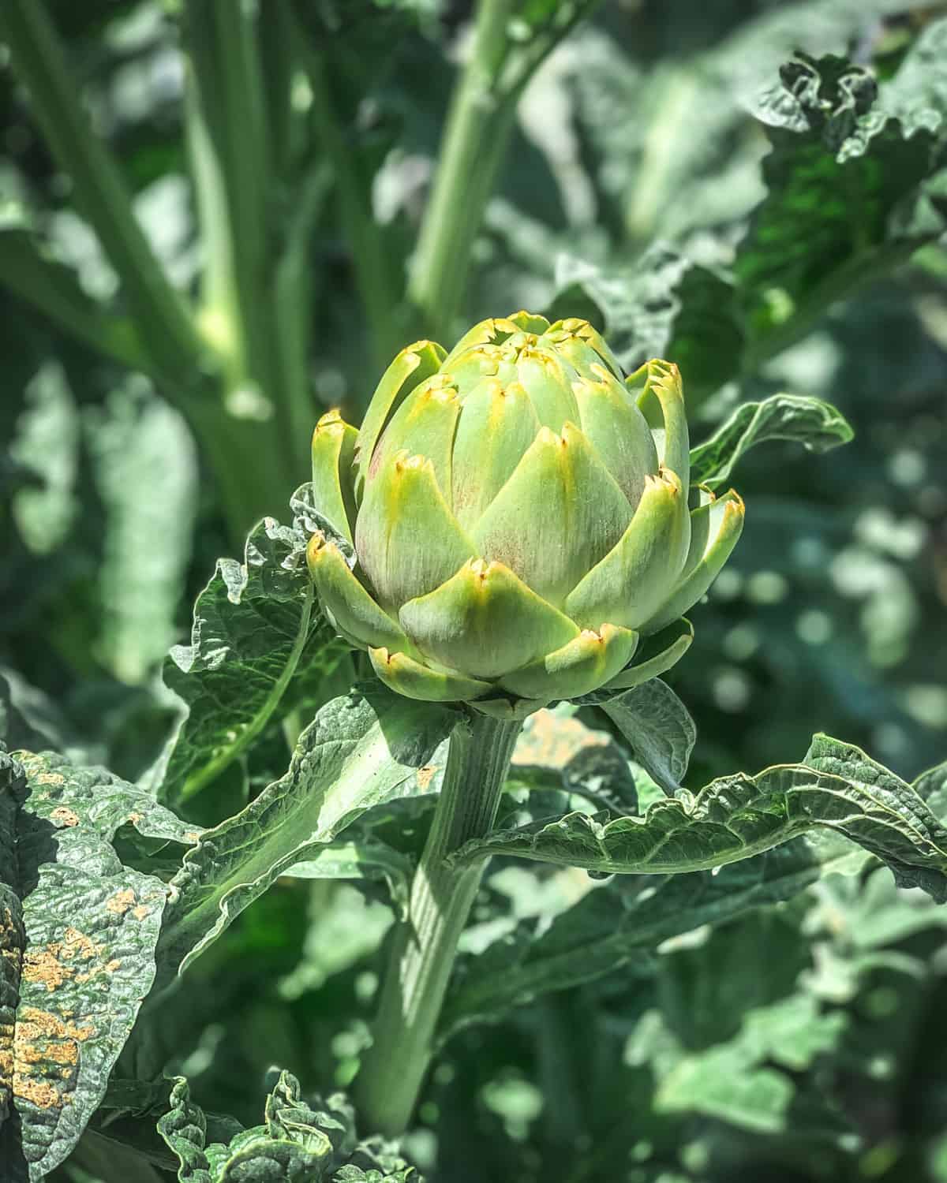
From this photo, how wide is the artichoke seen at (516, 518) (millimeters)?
94 mm

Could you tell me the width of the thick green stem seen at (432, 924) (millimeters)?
14 mm

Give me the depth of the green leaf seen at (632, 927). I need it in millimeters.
571 mm

